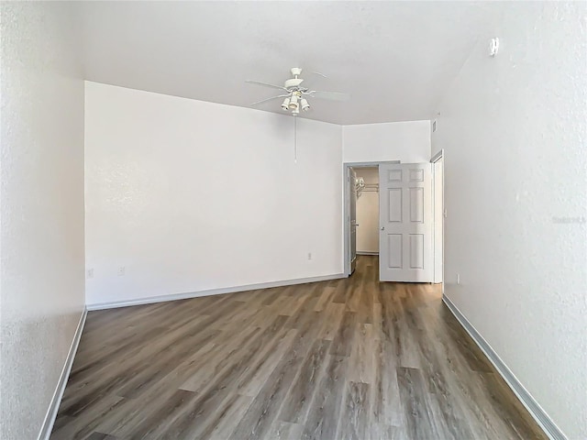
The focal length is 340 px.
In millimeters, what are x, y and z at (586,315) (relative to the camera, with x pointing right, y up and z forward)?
(1336, -437, 1554)

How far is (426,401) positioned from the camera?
7.24 feet

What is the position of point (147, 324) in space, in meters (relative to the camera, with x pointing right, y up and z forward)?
(-1.60, -1.15, 3.74)

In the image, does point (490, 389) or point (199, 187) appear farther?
point (199, 187)

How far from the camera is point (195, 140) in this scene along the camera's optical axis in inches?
194

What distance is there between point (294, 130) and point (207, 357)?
13.1 ft

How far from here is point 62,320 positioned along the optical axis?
101 inches

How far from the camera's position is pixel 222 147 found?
514cm

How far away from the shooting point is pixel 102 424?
6.46 ft

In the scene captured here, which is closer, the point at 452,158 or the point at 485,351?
the point at 485,351

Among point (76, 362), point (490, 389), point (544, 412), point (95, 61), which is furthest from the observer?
point (95, 61)

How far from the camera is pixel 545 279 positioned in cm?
193

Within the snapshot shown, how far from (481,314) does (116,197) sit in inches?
170

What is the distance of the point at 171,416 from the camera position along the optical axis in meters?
2.05

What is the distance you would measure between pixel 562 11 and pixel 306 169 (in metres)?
4.31

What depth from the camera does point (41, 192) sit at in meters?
1.99

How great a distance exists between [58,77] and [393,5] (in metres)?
2.58

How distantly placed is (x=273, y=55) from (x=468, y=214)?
2.51 meters

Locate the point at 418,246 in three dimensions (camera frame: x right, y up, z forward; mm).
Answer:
(2152, -449, 5859)

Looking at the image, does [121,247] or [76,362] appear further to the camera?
[121,247]

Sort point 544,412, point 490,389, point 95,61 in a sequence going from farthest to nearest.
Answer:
point 95,61, point 490,389, point 544,412

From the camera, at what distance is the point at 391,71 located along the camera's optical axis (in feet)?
12.4

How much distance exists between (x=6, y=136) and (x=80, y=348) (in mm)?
2361
